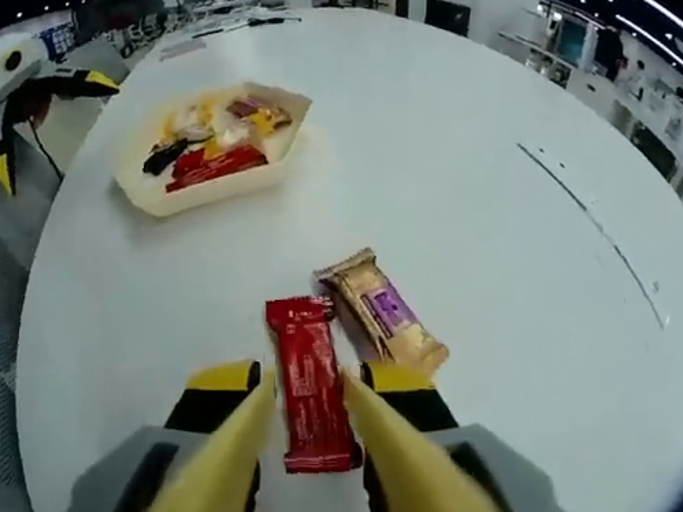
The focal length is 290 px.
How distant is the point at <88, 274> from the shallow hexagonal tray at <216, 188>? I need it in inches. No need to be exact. 5
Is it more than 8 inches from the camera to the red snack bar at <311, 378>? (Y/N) N
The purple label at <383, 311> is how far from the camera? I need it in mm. 149
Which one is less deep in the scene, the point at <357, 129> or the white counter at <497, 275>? white counter at <497, 275>
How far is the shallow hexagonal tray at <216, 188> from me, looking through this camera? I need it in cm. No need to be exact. 19
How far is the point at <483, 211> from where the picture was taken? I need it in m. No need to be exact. 0.22
